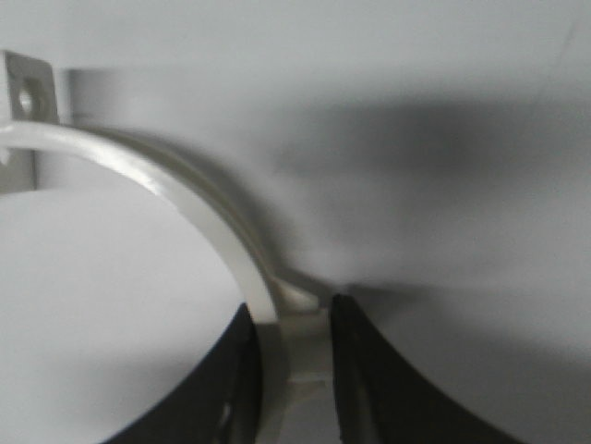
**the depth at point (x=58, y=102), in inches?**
4.9 inches.

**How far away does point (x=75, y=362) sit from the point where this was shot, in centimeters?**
13.4 centimeters.

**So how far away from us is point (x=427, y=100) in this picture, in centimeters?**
11.8 centimeters.

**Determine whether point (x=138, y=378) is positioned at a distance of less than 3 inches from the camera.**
No.

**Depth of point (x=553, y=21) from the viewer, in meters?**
0.115 meters.

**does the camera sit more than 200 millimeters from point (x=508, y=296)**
No.

